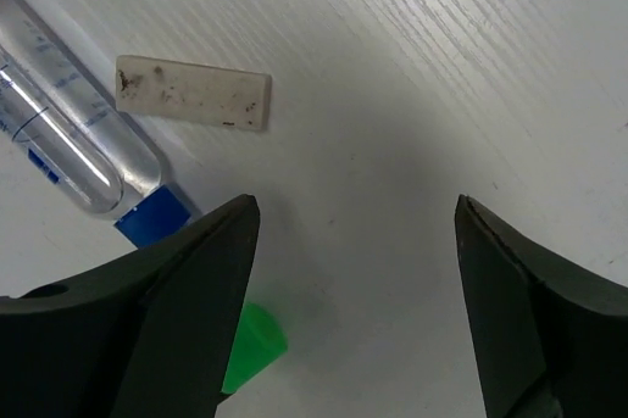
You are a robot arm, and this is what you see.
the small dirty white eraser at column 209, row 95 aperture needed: 21 mm
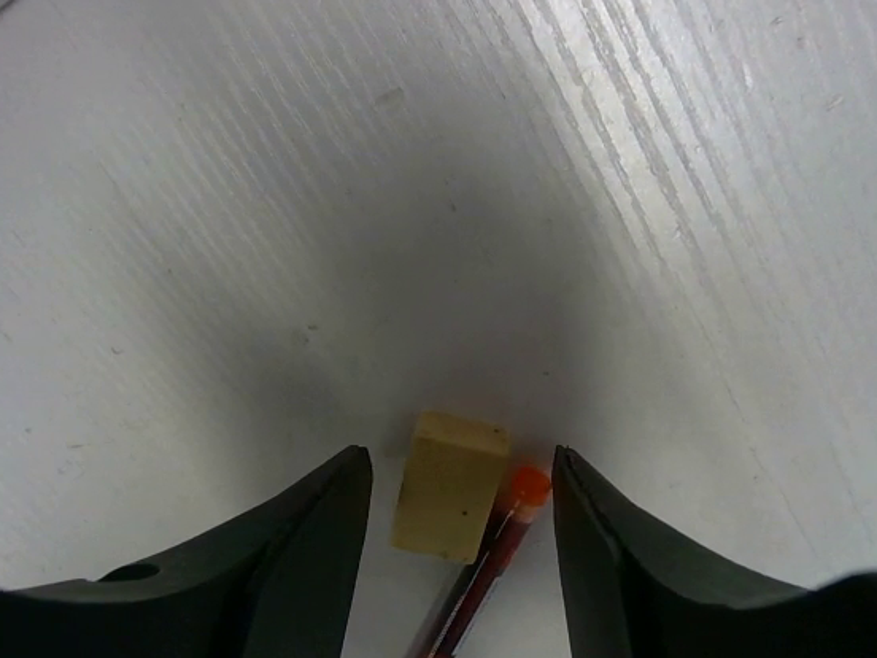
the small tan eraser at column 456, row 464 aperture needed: 21 mm
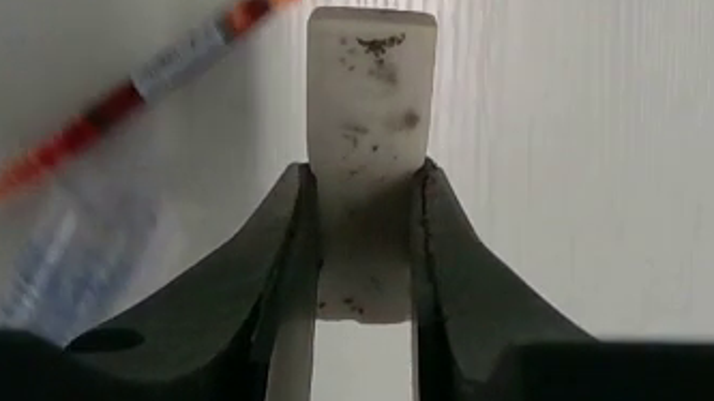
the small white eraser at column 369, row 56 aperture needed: 18 mm
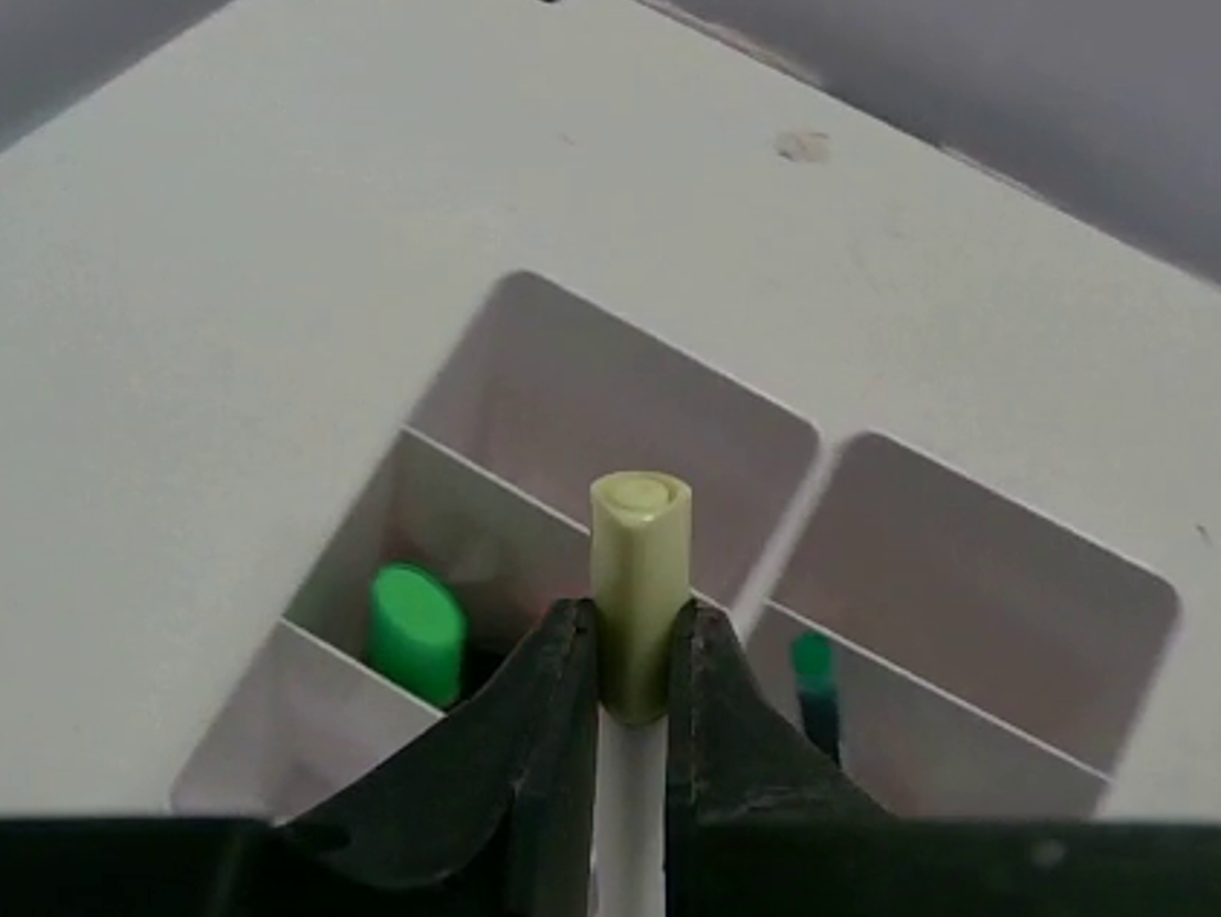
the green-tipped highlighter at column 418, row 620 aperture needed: 23 mm
